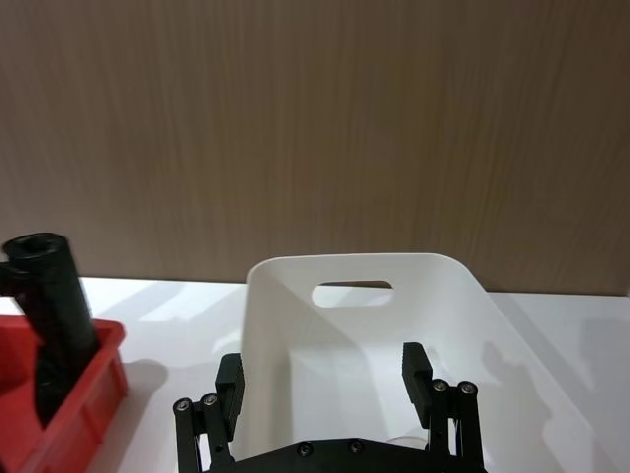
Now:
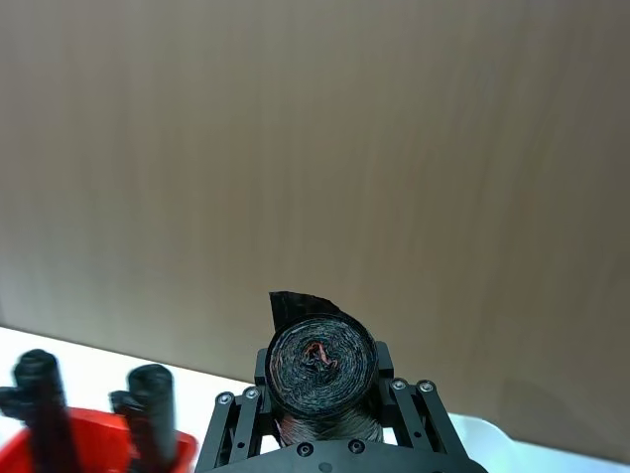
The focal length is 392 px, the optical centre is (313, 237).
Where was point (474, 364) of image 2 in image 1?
[423, 216]
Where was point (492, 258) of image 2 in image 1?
[430, 87]
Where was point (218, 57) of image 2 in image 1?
out of view
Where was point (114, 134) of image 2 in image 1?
out of view
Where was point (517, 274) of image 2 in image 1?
[457, 103]
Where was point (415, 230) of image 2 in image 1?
[342, 63]
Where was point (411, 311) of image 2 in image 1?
[350, 166]
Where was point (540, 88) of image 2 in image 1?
out of view
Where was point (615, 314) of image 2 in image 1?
[559, 134]
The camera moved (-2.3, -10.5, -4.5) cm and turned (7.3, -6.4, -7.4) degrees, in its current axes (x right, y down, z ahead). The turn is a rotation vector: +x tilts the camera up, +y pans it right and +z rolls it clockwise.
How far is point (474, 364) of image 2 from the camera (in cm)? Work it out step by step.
In image 1: (423, 216)
Lens distortion: small
Without the rotation = (423, 216) rotated by (-7.3, 6.4, 7.4) degrees = (471, 284)
Parallax in y = 284 − 364 = -80 px
Pixels from centre = 284 − 237 = 47 px
Depth = (focal length × move down − pixels from centre × move ahead) / parallax = (392 × (-10.5) − 47 × (-4.5)) / (-80) = (-4116 − (-211.5)) / (-80) = -3904.5 / (-80) = 48.8 cm
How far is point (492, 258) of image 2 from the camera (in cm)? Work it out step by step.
In image 1: (430, 87)
Lens distortion: small
Without the rotation = (430, 87) rotated by (-7.3, 6.4, 7.4) degrees = (490, 156)
Parallax in y = 156 − 258 = -102 px
Pixels from centre = 156 − 237 = -81 px
Depth = (focal length × move down − pixels from centre × move ahead) / parallax = (392 × (-10.5) − (-81) × (-4.5)) / (-102) = (-4116 − 364.5) / (-102) = -4480.5 / (-102) = 43.9 cm
